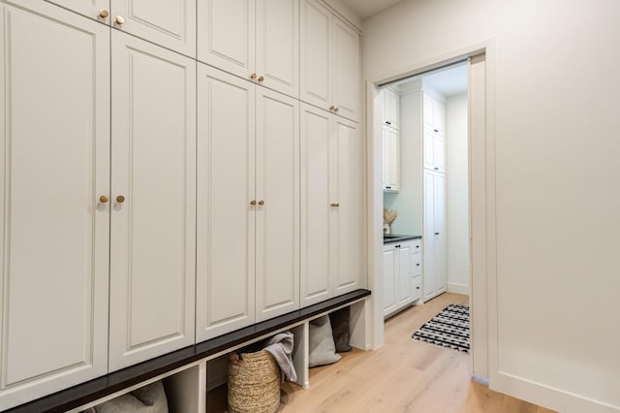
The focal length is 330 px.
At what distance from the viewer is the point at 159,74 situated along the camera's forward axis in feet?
5.04

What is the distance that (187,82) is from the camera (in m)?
1.64

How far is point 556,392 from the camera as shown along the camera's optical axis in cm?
190

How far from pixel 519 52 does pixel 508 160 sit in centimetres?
67

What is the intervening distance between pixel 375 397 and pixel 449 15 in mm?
2626

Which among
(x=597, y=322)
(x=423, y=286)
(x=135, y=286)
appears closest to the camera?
(x=135, y=286)

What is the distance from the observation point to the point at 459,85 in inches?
173

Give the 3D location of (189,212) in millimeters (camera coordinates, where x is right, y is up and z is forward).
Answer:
(-605, -32, 1636)

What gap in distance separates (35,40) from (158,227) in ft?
2.75

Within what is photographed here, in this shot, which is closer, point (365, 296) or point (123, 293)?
point (123, 293)

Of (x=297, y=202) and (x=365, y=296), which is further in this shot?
(x=365, y=296)

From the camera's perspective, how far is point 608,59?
1772 millimetres

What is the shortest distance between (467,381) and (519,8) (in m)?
2.44

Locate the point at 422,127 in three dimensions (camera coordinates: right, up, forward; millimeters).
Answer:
(1444, 1011, 4176)

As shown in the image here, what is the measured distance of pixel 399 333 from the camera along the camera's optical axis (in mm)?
3121

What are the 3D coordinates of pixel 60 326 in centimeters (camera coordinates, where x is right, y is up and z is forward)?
(-96, -46, 125)

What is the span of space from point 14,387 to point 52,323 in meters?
0.23

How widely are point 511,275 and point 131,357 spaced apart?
2.16 metres

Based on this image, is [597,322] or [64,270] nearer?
[64,270]

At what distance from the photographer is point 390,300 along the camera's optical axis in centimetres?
345

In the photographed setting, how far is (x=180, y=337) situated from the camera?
63.1 inches

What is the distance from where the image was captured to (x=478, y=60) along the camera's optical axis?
2230 mm

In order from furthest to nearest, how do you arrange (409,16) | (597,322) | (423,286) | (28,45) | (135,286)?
1. (423,286)
2. (409,16)
3. (597,322)
4. (135,286)
5. (28,45)
